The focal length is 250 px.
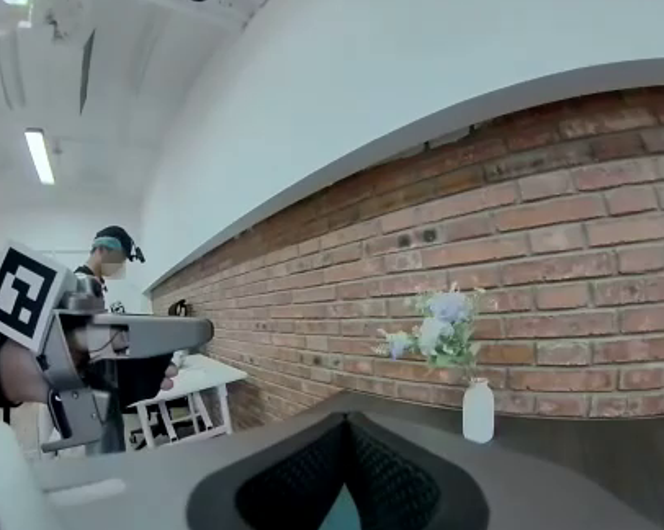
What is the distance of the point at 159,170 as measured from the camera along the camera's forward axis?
2.53 m

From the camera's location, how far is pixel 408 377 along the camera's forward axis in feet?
1.95

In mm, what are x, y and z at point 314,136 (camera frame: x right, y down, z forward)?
(-51, -368, 675)

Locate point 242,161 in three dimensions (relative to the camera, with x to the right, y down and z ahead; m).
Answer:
(-0.371, -0.436, 0.980)

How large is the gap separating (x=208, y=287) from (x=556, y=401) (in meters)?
1.79

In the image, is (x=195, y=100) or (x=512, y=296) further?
(x=195, y=100)

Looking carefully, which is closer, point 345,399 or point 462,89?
point 462,89

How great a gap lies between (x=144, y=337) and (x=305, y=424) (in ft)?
1.65

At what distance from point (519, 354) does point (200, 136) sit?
1932 mm

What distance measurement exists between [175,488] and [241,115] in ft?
4.30

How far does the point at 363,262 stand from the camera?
0.71 m

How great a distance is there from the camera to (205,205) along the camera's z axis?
50.13 inches

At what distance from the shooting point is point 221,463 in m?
0.38

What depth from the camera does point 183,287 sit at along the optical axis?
2025mm

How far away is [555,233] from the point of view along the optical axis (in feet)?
1.27

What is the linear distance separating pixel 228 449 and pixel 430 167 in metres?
0.82

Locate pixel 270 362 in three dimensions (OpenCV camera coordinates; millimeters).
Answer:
(-279, 430, 1036)

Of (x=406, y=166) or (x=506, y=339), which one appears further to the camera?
(x=406, y=166)

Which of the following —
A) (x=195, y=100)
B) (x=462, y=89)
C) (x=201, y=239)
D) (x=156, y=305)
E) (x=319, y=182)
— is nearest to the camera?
(x=462, y=89)

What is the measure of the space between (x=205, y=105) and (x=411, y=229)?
1.70m

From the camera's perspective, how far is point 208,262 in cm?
157.6

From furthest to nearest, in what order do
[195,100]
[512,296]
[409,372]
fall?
[195,100]
[409,372]
[512,296]

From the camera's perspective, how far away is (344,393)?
70.3 cm
